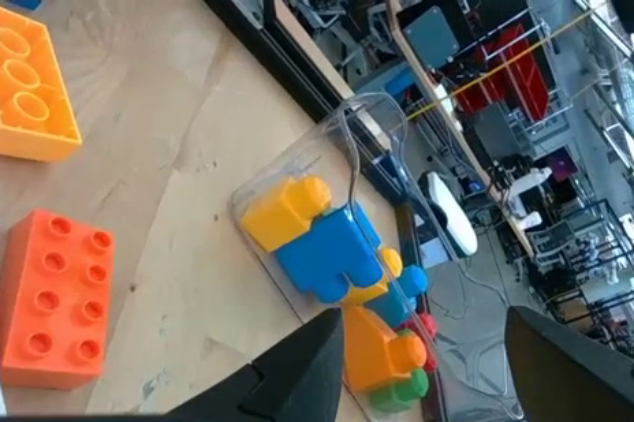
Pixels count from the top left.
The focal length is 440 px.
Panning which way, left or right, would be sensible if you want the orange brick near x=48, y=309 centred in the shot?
Left.
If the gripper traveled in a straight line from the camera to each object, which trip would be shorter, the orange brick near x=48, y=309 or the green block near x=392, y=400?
The orange brick.
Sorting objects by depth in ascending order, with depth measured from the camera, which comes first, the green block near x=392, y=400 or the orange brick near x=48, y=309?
The orange brick.
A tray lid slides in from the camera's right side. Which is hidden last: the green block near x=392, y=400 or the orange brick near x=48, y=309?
The orange brick.
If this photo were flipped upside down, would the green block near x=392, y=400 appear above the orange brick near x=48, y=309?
Yes.
